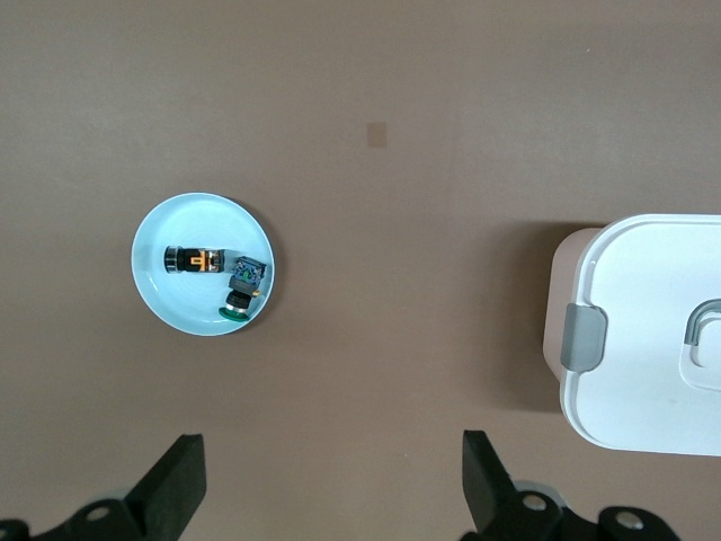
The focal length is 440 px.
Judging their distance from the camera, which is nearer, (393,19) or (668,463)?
(393,19)

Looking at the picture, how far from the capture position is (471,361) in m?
0.58

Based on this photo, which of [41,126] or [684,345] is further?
[41,126]

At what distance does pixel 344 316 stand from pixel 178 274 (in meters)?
0.22

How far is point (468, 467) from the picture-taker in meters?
0.14

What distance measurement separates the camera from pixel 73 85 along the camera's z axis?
0.53 metres

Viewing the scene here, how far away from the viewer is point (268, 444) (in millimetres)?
617

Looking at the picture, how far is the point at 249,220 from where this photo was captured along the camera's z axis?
54.9cm

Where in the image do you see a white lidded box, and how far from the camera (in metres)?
(653, 327), 0.408 metres

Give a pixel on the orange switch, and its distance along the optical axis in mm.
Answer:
[197, 259], 530 mm

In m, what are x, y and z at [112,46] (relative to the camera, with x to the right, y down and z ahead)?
(-0.305, -0.277, 0.523)

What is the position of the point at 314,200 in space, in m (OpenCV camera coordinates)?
(-0.062, -0.095, 0.549)

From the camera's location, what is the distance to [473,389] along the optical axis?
1.934ft

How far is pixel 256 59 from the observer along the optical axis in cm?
51.9

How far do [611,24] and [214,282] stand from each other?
569 mm

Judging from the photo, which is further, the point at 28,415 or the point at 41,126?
the point at 28,415

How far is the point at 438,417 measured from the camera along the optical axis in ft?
1.97

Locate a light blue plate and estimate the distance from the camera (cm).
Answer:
(180, 304), 57.9 cm

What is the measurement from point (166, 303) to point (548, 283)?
49.9cm

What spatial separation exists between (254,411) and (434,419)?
0.25m
